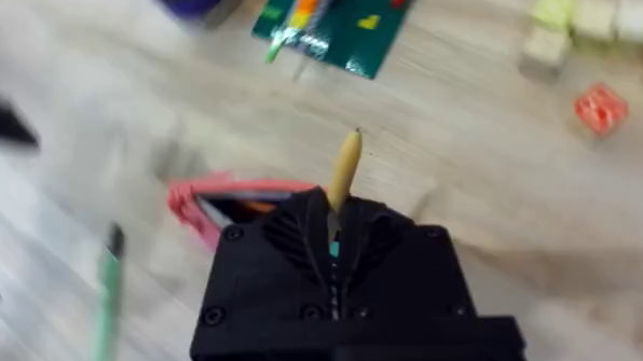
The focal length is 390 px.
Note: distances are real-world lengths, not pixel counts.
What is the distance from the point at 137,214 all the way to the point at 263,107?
186 millimetres

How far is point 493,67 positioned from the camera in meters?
0.368

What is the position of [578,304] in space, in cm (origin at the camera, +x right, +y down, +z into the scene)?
(20.5, 9.9, 31.0)

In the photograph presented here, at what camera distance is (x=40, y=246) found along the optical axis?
47.3 centimetres

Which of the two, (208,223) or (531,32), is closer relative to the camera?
(208,223)

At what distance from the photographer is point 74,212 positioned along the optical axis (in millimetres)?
472

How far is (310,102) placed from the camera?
418 mm

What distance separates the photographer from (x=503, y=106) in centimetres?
35.8

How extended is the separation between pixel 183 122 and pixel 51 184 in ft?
0.624

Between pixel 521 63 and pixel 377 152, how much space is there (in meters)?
0.153

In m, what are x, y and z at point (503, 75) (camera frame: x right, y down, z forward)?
(0.170, -0.098, 0.364)

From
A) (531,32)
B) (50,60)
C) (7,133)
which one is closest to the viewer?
(7,133)

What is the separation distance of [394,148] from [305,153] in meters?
0.090

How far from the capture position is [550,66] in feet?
1.092

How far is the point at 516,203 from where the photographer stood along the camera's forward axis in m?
0.338

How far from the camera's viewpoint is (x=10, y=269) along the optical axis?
0.476 metres

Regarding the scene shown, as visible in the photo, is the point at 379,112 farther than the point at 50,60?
No
